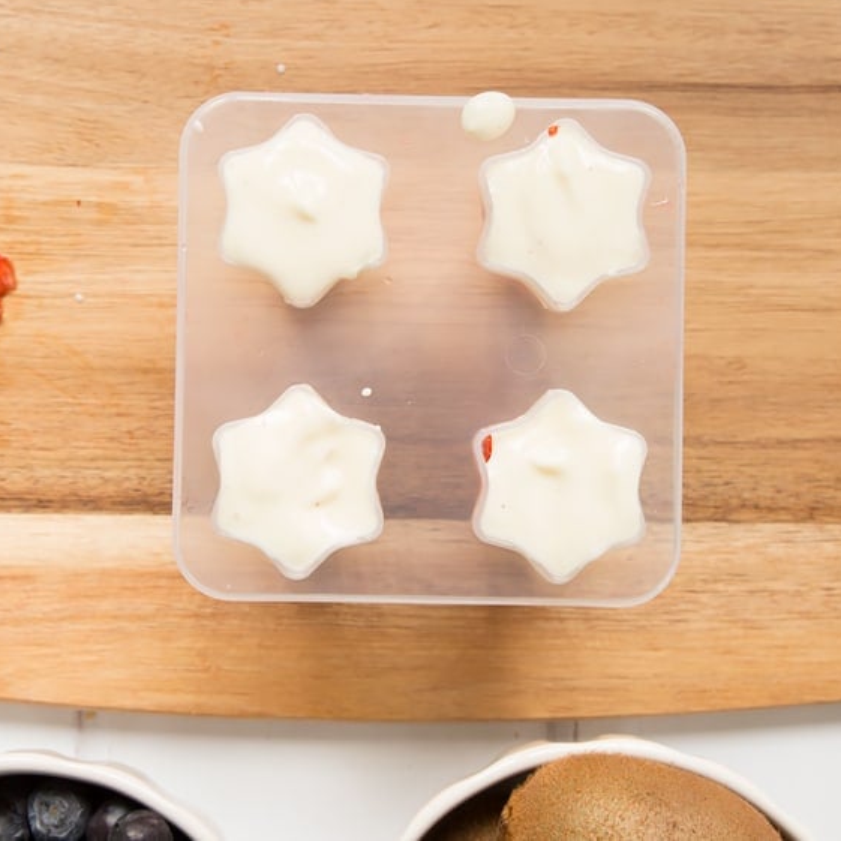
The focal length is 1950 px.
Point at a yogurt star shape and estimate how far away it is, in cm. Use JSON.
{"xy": [299, 480], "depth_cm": 49.1}
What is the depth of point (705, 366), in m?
0.52
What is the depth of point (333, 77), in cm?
51.5
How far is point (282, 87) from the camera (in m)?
0.52
